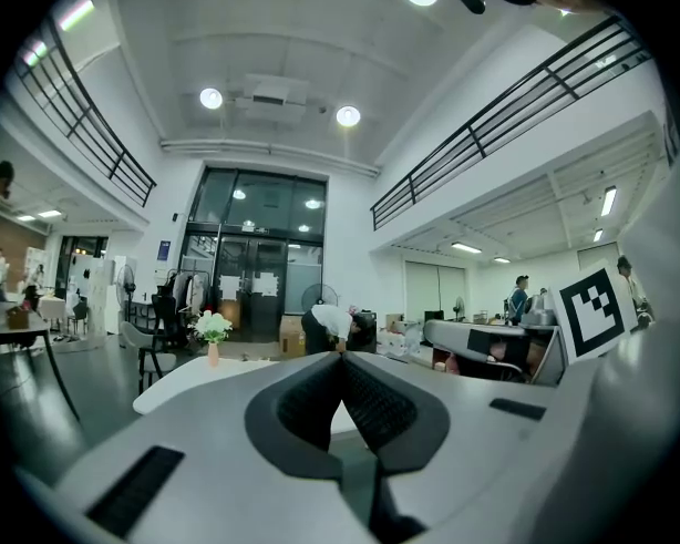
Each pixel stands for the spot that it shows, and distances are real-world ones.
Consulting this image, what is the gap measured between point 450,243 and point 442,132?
2.99 m

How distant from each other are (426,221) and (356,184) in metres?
3.11

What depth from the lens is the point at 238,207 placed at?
4197mm

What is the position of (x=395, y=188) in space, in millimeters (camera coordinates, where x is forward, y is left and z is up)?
(4018, -1468, 2183)

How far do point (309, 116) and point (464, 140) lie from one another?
166.78 inches

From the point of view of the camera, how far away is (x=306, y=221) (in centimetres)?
477.0

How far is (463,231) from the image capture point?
3.36 meters

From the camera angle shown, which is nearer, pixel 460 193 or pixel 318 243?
pixel 460 193

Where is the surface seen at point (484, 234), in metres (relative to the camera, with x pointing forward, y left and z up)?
(3.501, -3.736, 0.965)

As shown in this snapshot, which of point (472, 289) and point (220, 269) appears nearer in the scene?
point (220, 269)

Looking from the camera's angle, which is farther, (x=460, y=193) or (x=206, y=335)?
(x=460, y=193)

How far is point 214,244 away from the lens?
3.82m

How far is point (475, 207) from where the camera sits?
251.8cm

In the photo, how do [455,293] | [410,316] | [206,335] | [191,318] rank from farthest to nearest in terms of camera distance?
[455,293]
[410,316]
[191,318]
[206,335]

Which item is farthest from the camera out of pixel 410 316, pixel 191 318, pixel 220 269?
pixel 410 316

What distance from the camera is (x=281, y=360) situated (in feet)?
9.66

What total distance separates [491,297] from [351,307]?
6.88 m

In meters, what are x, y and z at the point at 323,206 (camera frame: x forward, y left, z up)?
(5.037, 0.503, 2.050)

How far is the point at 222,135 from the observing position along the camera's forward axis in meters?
3.61

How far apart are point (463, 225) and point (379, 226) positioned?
7.444ft

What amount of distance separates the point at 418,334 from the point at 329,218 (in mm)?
4168

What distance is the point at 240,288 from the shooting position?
388.8 cm

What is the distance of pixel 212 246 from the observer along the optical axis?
3796 millimetres
